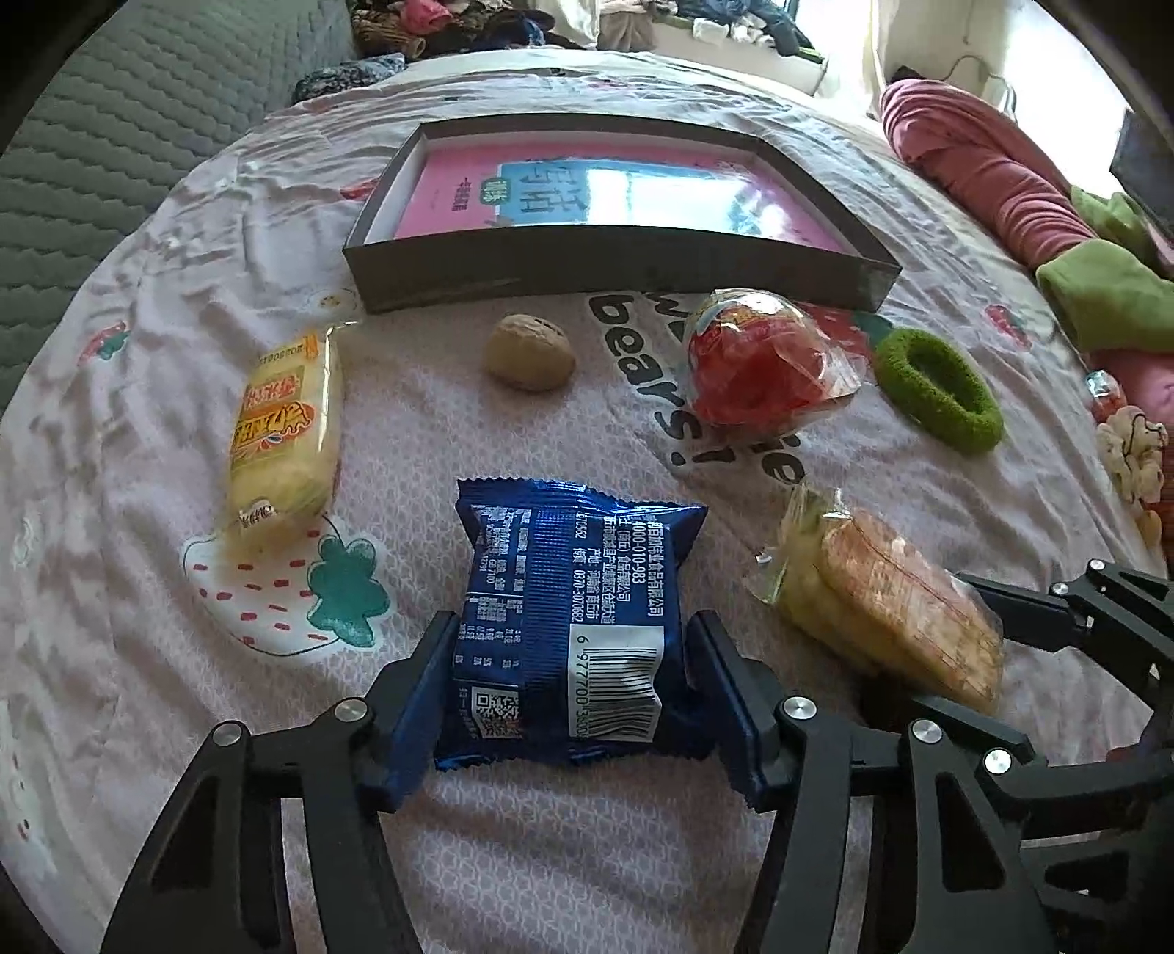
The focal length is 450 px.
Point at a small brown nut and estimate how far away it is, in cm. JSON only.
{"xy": [527, 352], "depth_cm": 16.0}
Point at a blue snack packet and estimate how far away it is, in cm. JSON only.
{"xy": [569, 657], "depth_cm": 9.8}
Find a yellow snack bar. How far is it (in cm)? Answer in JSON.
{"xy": [283, 455], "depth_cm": 11.7}
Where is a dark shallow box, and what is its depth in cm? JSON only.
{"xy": [585, 166], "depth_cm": 27.3}
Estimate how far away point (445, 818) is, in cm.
9.0
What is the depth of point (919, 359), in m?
0.18
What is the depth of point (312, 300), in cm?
19.3
